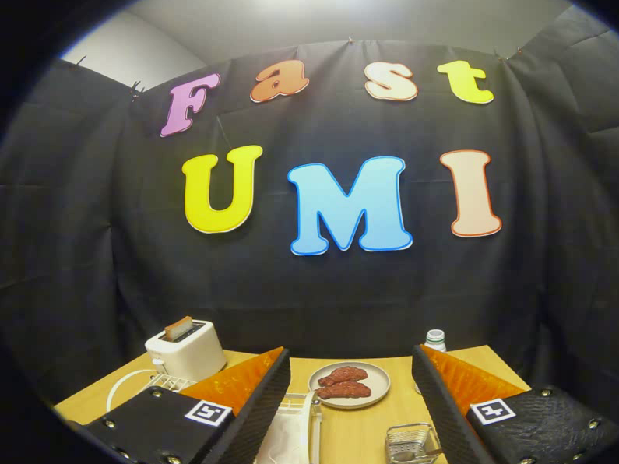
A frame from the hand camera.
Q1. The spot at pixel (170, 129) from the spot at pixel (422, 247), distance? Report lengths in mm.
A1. About 1059 millimetres.

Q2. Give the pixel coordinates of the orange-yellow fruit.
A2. This image doesn't seem to have an orange-yellow fruit in it.

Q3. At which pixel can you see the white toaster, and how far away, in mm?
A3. (187, 349), 500 millimetres

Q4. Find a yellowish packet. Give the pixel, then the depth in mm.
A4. I can't answer that: there isn't a yellowish packet in the photo.

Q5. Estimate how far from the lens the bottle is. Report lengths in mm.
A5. About 401 millimetres.

